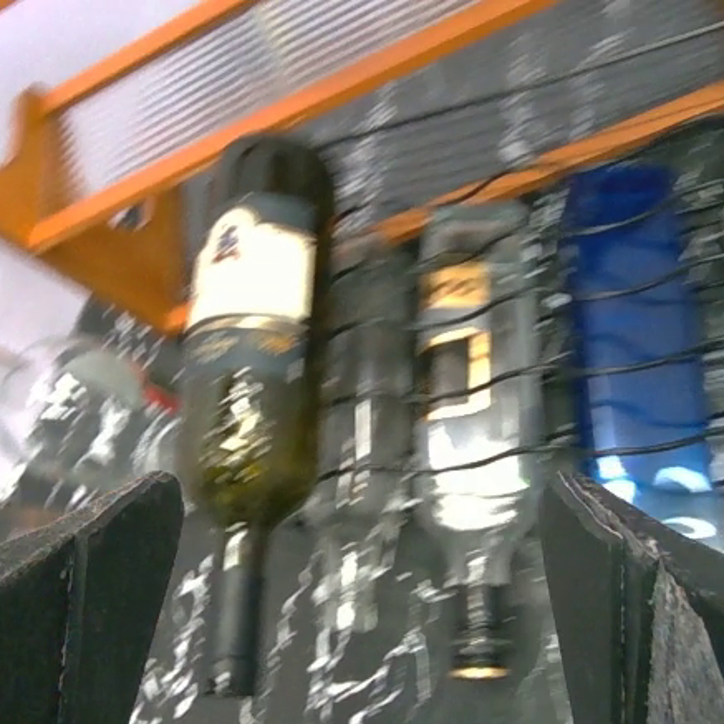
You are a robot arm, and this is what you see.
Q1. On which side should I place a label so it sits over the blue bottle seen at (643, 406), left or right?
A1. Right.

Q2. If the wrist rolled 180 degrees so the camera is upside down, would the wine bottle seen at (254, 332) show up to the right or left of the blue bottle seen at (643, 406)?
A2. Right.

